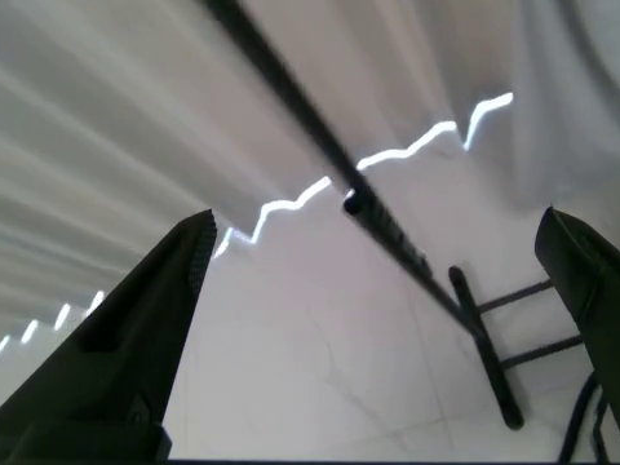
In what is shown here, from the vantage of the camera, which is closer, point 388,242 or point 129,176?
point 388,242

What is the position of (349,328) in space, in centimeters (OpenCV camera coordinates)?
(11.6, 27.9, 120.8)

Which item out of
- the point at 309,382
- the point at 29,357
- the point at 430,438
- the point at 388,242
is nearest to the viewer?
the point at 388,242

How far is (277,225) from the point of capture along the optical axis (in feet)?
4.909

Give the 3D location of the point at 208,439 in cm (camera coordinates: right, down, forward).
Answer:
(-29.8, 61.5, 125.8)

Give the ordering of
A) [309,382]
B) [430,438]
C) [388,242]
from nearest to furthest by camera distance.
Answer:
[388,242] → [430,438] → [309,382]

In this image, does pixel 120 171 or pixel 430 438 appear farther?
pixel 120 171

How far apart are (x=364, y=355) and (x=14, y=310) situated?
1445 mm

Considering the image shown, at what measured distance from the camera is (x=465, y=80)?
1.176 m

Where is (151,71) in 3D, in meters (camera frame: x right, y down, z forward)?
(-0.370, -0.379, 1.012)

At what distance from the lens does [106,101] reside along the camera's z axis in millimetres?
1058

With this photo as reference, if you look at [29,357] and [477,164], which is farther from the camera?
[29,357]

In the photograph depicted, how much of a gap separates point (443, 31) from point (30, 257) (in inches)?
56.43

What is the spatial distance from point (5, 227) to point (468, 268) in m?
1.346

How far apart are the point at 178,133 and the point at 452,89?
781 mm

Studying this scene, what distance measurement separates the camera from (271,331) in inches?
52.17

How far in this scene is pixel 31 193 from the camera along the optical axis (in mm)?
1223

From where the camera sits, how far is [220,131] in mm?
1206

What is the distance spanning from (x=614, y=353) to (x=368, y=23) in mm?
1018

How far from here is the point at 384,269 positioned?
1.236m

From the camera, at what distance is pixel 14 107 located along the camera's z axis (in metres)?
0.998

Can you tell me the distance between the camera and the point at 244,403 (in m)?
1.257

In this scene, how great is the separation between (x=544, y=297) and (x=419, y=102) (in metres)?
0.654
